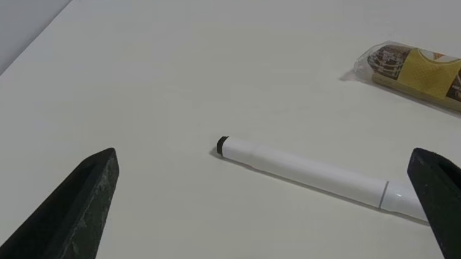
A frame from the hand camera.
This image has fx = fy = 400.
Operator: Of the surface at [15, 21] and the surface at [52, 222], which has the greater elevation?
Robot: the surface at [52, 222]
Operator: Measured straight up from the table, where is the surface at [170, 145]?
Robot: 0mm
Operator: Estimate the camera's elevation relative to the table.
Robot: 176mm
